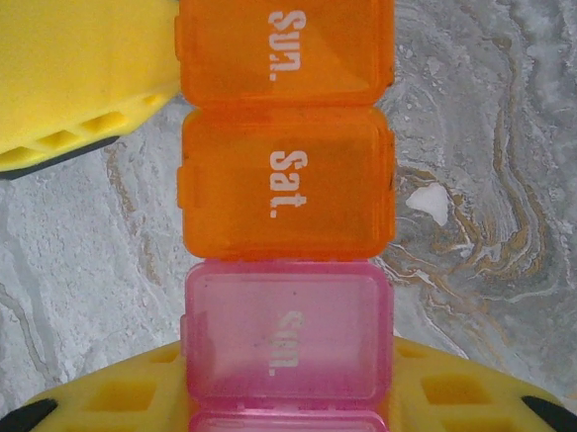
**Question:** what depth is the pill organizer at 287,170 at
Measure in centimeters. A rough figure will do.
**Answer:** Roughly 7 centimeters

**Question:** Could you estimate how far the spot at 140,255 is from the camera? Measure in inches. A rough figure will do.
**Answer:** Roughly 10 inches

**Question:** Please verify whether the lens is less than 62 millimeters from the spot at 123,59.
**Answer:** Nope

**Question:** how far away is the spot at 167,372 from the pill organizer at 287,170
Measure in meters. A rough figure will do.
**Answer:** Roughly 0.04 meters

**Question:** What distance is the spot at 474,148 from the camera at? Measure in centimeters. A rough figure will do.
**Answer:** Roughly 19 centimeters

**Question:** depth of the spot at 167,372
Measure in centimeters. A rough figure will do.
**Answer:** Roughly 7 centimeters

